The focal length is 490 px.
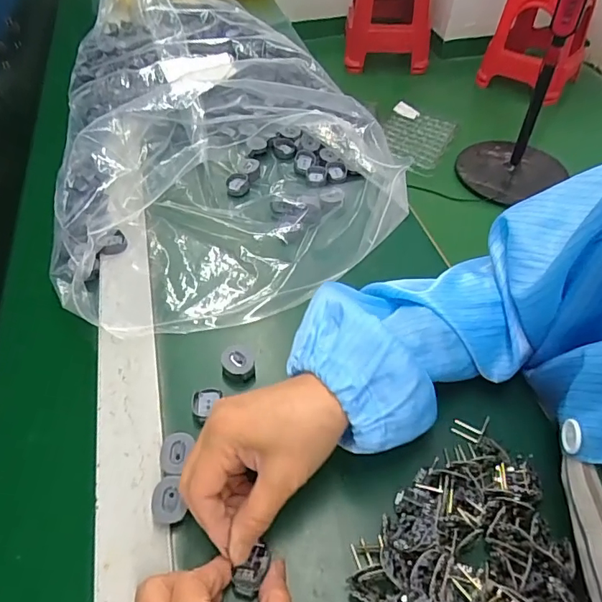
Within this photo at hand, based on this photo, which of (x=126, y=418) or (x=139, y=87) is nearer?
(x=126, y=418)

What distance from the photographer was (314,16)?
7.406 ft

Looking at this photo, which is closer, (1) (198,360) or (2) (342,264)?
(1) (198,360)

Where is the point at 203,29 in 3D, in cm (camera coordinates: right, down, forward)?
(-14.2, -39.6, 66.9)

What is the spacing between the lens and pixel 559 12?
131.0 cm

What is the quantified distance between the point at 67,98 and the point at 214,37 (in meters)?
0.228

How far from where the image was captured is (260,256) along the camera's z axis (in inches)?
19.38

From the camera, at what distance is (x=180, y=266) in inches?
19.21

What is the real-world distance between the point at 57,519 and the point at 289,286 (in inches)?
10.20

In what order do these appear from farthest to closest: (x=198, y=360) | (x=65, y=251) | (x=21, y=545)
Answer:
(x=65, y=251) → (x=198, y=360) → (x=21, y=545)

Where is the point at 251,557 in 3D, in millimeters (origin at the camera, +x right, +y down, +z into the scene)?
(-31, 157, 318)

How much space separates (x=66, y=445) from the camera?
1.343 feet

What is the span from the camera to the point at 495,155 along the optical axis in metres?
1.815

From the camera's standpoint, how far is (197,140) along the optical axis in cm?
59.1

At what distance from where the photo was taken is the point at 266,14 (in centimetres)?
85.1

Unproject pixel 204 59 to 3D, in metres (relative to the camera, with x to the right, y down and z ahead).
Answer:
(-0.139, -0.347, 0.665)

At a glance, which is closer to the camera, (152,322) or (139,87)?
(152,322)

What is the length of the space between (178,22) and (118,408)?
1.845 feet

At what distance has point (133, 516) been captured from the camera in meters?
0.352

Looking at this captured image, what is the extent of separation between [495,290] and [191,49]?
541 millimetres

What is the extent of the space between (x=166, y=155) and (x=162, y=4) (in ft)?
0.891

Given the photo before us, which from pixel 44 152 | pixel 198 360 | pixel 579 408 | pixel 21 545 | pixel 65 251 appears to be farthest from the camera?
pixel 44 152

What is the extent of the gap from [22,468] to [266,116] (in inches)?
16.74
